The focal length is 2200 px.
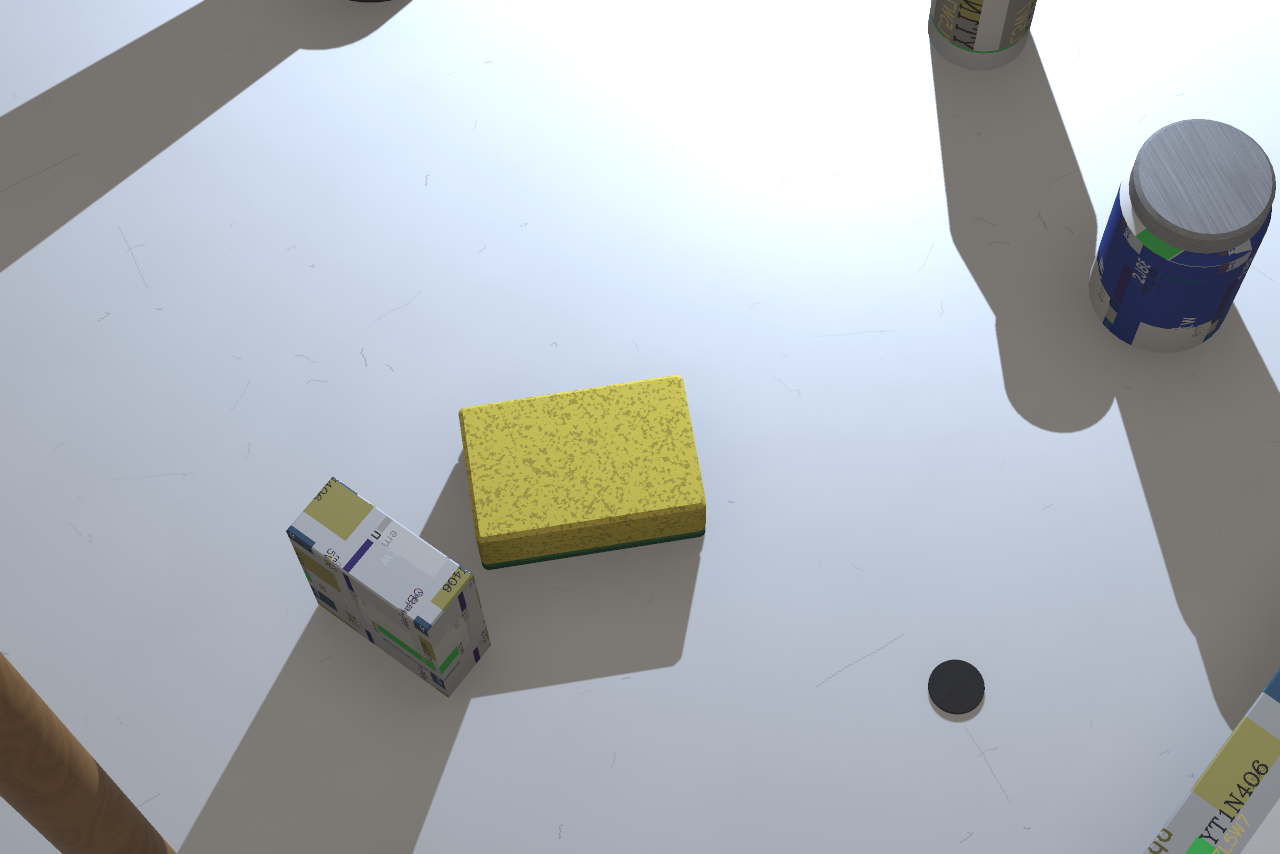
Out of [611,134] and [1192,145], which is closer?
[1192,145]

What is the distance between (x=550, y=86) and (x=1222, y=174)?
33.4 cm

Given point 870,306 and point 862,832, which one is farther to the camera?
point 870,306

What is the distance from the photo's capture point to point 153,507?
994 mm

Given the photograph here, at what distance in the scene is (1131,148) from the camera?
106.2 cm

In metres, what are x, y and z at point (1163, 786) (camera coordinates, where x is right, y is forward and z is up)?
(0.222, 0.930, -0.152)

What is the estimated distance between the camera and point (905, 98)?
1077 mm

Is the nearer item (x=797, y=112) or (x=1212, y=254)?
(x=1212, y=254)

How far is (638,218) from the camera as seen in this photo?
3.450ft

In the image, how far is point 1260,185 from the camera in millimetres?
928

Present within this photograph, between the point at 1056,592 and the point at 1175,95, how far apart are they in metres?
0.27

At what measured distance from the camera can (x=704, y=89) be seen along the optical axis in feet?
3.55

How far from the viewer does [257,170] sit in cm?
106.7

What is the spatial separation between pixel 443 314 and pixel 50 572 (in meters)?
0.21

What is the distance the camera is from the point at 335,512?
896mm

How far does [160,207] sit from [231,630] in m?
0.22

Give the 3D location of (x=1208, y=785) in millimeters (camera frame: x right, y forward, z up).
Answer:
(231, 892, -146)

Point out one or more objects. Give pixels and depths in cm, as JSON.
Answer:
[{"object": "coin", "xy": [956, 687], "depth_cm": 94.8}, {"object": "jar", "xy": [1182, 235], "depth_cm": 92.1}]
